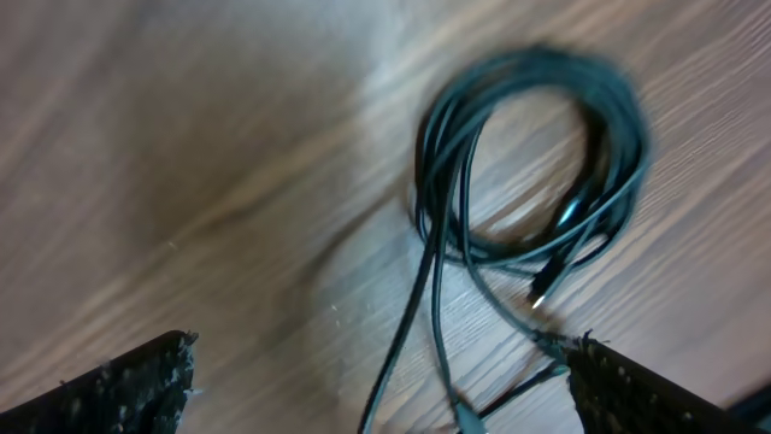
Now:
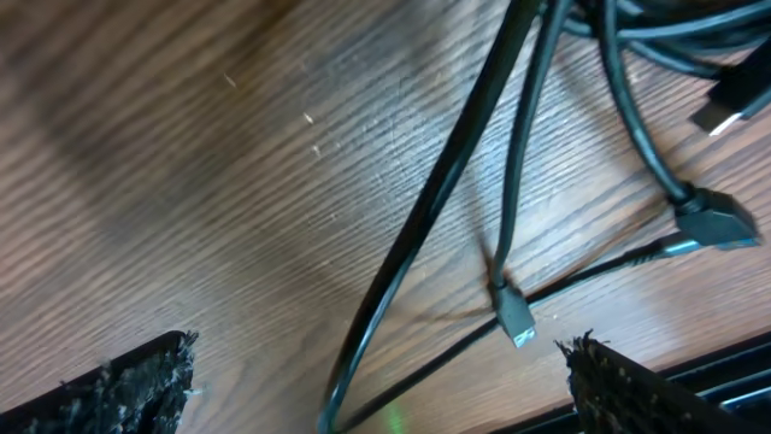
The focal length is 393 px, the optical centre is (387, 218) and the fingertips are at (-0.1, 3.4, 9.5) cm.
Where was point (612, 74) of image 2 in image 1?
[477, 283]
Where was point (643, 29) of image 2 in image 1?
[489, 262]
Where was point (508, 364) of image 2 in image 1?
out of view
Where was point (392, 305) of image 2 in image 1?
[386, 423]
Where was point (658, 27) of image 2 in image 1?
[498, 260]
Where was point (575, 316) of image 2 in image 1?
[521, 427]
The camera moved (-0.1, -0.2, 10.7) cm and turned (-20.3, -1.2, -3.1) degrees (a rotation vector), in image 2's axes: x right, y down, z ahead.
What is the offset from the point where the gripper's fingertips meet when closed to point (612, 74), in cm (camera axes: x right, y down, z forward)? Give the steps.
Match in image 1: (477, 283)
Lens distortion: small
With the camera's turn undone = (477, 283) rotated by (20.3, 1.2, 3.1) degrees = (486, 147)
Disparity in x = 486 - 612 = -126 px
Pixels from centre = 486 - 387 = 99 px
Depth = (focal length * move right - pixels from centre * move ahead) / disparity = (393 * (-0.1) - 99 * 10.7) / (-126) = (-39.3 - 1059.3) / (-126) = -1098.6 / (-126) = 8.7 cm
Right of the camera = (x - centre x) * depth / focal length = (612 - 387) * 8.7 / 393 = 5.0 cm
Down from the camera = (y - centre y) * depth / focal length = (74 - 218) * 8.7 / 393 = -3.2 cm
From the fingertips = (right, down, depth) - fingertips = (5.0, -3.2, 8.7) - (-0.1, 3.4, 9.5) = (5.1, -6.6, -0.8) cm
If I closed now, would that point be between the fingertips? no
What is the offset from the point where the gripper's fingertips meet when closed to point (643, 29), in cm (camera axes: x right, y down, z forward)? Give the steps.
Match in image 1: (489, 262)
Lens distortion: small
With the camera's turn undone = (489, 262) rotated by (20.3, 1.2, 3.1) degrees = (501, 127)
Disparity in x = 501 - 643 = -142 px
Pixels from centre = 501 - 387 = 114 px
Depth = (focal length * move right - pixels from centre * move ahead) / disparity = (393 * (-0.1) - 114 * 10.7) / (-142) = (-39.3 - 1219.8) / (-142) = -1259.1 / (-142) = 8.9 cm
Right of the camera = (x - centre x) * depth / focal length = (643 - 387) * 8.9 / 393 = 5.8 cm
Down from the camera = (y - centre y) * depth / focal length = (29 - 218) * 8.9 / 393 = -4.3 cm
From the fingertips = (right, down, depth) - fingertips = (5.8, -4.3, 8.9) - (-0.1, 3.4, 9.5) = (5.9, -7.7, -0.6) cm
If I closed now, would that point be between the fingertips? no
